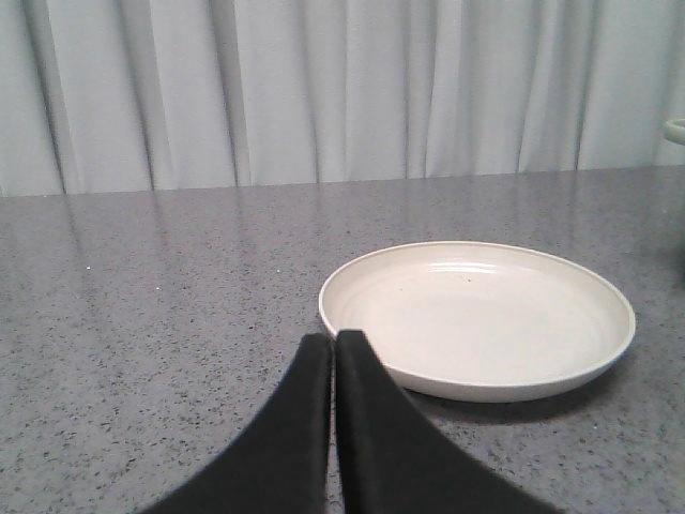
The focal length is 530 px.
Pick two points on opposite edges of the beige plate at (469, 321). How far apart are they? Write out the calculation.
Real size: about 18.6 cm
Edges: (324, 321), (634, 321)
Apparent size = 634 - 324 = 310 px
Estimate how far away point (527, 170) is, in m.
0.772
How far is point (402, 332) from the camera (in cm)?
35.7
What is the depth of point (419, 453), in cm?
7.2
